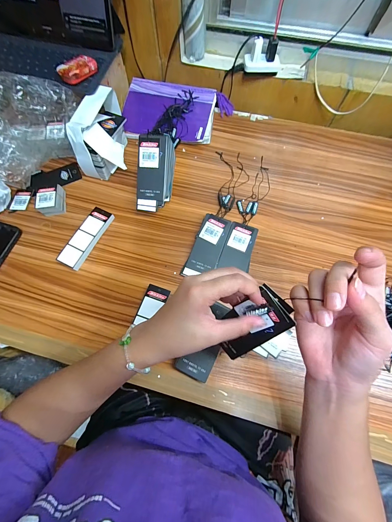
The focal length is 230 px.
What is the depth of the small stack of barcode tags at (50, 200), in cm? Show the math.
Edges: (35, 200), (65, 200)
Physical span ≈ 5.8 cm
Span in pixels = 65 - 35 = 30 px
Depth = focal length * physical span / span in pixels = 230 * 5.8 / 30 = 44.5 cm
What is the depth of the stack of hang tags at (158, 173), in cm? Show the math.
Edges: (157, 135), (154, 212)
Physical span ≈ 14.4 cm
Span in pixels = sqrt((157 - 154)^2 + (212 - 135)^2) = 77 px
Depth = focal length * physical span / span in pixels = 230 * 14.4 / 77 = 43.0 cm
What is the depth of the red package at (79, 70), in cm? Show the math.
Edges: (60, 78), (95, 60)
Physical span ≈ 7.2 cm
Span in pixels = sqrt((95 - 60)^2 + (78 - 60)^2) = 39 px
Depth = focal length * physical span / span in pixels = 230 * 7.2 / 39 = 42.5 cm
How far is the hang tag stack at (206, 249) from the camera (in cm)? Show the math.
Edges: (216, 216), (190, 275)
Physical span ≈ 11.6 cm
Span in pixels = sqrt((216 - 190)^2 + (275 - 216)^2) = 64 px
Depth = focal length * physical span / span in pixels = 230 * 11.6 / 64 = 41.7 cm
